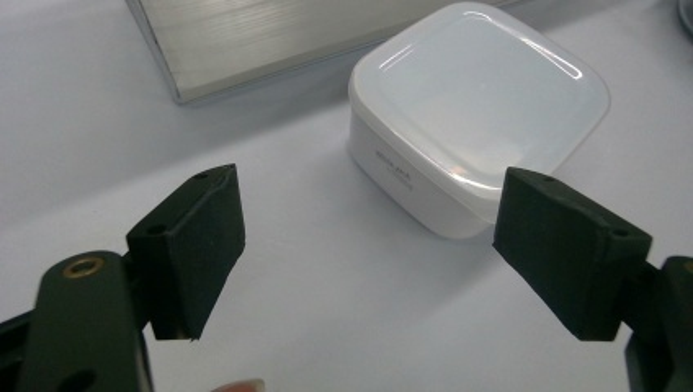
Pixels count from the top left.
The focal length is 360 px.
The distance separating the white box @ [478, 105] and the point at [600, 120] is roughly seven centimetres.
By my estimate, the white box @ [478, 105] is eighteen centimetres from the camera.
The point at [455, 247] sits twenty-one centimetres from the camera.
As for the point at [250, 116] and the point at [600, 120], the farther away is the point at [250, 116].
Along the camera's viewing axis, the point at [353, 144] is twenty-two centimetres out.
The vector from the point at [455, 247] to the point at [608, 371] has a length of ten centimetres.
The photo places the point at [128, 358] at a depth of five centimetres.
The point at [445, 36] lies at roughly twenty-one centimetres from the camera.
